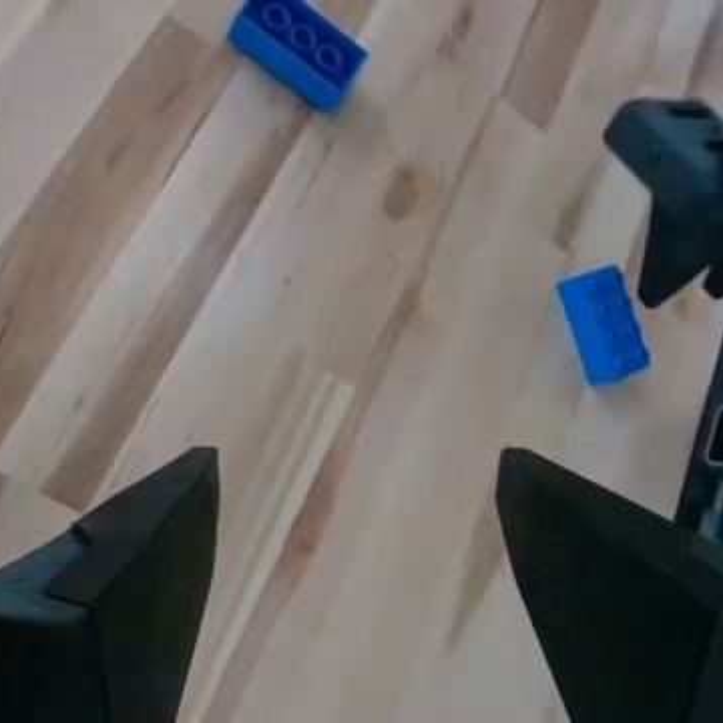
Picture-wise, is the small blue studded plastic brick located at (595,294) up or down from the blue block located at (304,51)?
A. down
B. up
A
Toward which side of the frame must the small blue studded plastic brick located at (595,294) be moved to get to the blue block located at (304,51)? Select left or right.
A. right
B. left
B
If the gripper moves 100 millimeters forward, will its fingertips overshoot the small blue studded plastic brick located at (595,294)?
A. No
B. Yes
A
